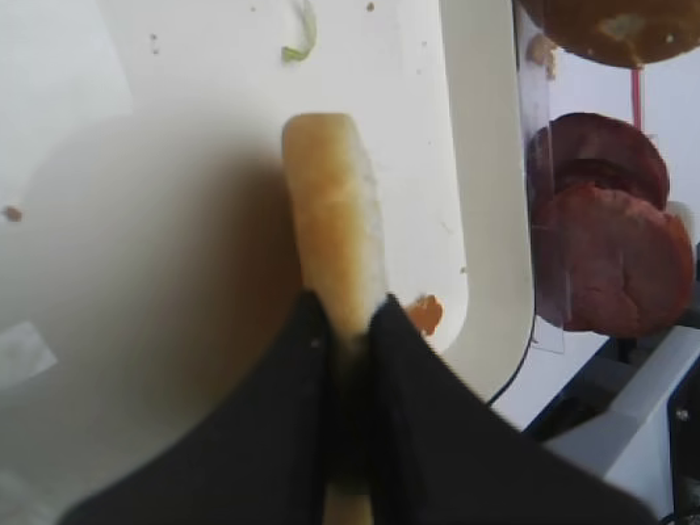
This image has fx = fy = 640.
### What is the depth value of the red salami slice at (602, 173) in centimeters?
25.7

